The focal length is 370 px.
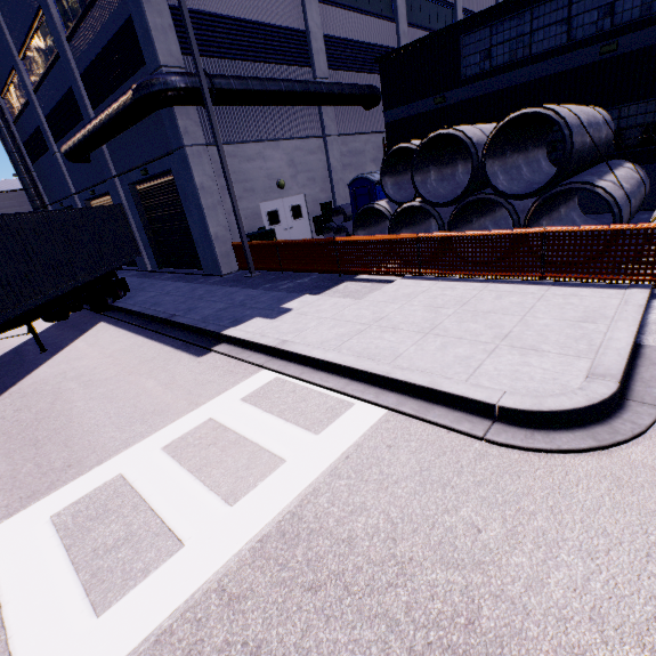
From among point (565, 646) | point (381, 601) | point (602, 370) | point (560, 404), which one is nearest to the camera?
point (565, 646)

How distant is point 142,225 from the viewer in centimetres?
1994

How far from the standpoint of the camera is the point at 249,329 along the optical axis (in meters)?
8.57

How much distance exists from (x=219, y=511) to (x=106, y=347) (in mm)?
7953

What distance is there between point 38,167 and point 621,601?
3820 centimetres

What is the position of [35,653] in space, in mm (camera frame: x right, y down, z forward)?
(-2395, 2671, 2915)

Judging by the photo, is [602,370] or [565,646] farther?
[602,370]

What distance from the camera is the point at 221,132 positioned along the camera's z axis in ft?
50.4

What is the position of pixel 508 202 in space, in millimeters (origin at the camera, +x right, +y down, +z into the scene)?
(4734, -3276, 9682)

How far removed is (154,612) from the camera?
306 cm

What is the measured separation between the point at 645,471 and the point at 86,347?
12.1 m

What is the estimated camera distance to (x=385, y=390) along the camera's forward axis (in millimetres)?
5489

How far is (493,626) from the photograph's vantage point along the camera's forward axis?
99.8 inches

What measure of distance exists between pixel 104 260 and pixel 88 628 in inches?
555

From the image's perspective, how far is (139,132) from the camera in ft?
53.6

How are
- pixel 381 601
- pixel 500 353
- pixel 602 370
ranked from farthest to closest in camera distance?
pixel 500 353 → pixel 602 370 → pixel 381 601

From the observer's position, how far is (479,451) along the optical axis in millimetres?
4113

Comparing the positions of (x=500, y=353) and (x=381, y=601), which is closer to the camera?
(x=381, y=601)

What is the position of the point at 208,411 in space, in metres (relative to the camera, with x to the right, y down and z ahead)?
(-1.97, 1.38, 5.98)

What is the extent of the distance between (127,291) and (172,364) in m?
9.43

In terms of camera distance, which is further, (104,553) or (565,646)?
(104,553)

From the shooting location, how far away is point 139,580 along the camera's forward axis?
3362 mm

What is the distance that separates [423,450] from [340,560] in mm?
1626
